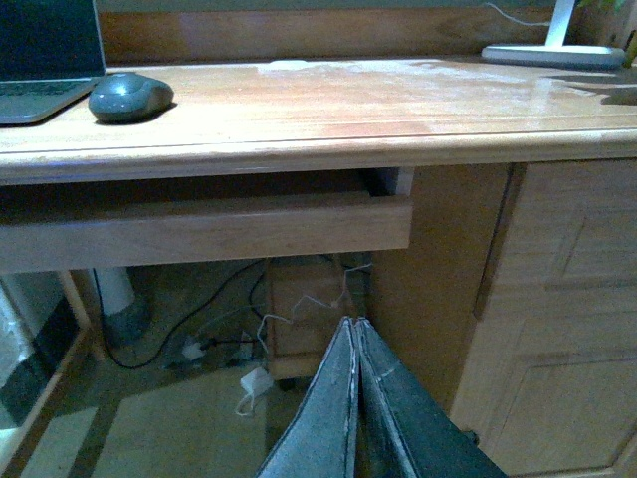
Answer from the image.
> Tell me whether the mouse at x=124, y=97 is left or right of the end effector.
Left.
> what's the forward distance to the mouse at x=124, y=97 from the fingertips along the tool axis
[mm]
307 millimeters.
